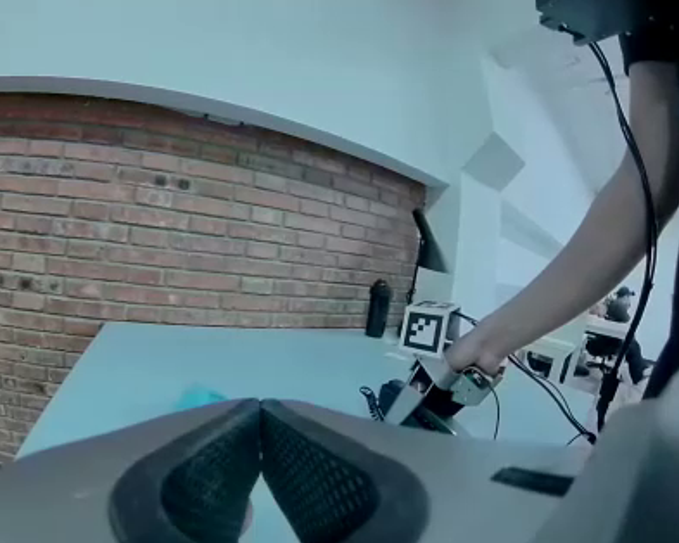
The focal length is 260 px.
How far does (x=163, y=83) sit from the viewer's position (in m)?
0.487

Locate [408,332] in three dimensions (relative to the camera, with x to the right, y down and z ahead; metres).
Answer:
(0.104, 0.090, 0.396)

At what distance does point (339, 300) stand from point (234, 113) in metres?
0.762

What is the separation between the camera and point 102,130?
0.497 metres

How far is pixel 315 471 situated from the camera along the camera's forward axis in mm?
74

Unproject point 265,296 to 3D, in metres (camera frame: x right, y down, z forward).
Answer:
(-0.248, 0.087, 0.861)

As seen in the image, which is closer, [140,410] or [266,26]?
[140,410]

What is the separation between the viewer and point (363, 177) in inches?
41.85

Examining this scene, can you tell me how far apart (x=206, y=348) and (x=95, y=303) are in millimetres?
381

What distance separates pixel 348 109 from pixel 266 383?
2.858 feet

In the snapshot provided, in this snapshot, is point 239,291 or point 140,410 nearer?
point 140,410

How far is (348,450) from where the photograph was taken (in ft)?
0.234

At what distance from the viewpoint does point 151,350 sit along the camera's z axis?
0.486m

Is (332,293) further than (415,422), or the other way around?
(332,293)

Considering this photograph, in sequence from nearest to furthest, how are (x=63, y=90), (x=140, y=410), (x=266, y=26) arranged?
(x=140, y=410)
(x=63, y=90)
(x=266, y=26)

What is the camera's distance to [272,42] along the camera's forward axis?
0.651m

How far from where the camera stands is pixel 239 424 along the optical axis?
85mm

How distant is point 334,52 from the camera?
30.88 inches

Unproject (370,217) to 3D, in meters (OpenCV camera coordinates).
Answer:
(0.132, -0.223, 1.100)

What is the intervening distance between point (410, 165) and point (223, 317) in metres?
0.903

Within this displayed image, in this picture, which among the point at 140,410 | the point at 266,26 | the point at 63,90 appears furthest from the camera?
the point at 266,26

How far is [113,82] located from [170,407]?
789 millimetres

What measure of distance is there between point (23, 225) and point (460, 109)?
172.1 cm
